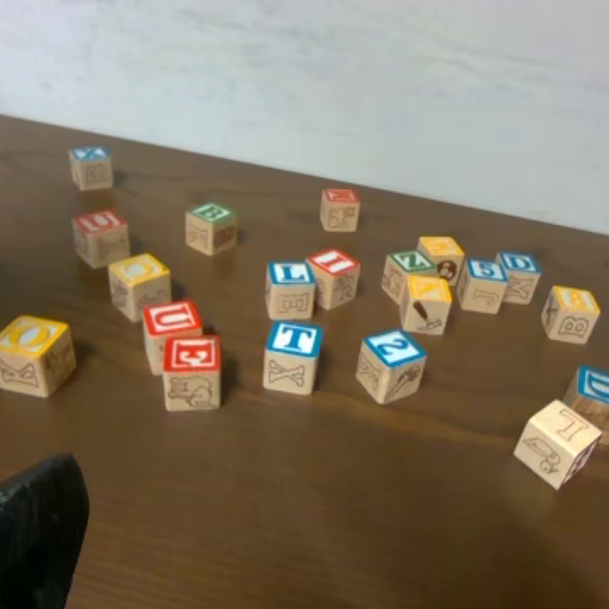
Question: In this wrist-cam shot, is the yellow block at 136,269 on the left or the right side of the fingers?
Answer: left

Question: how far forward along the approach axis is the pale block at 391,357 relative to the finger tips
I need it in centimetres.
Answer: 20.6 cm

Question: Which way to the pale block at 391,357 from the tool tip, left or right?
Answer: right

Question: fingertips to the yellow block at 136,269, forward component along the gripper's pointing direction only? I need it in centimetres.
Answer: 26.0 cm

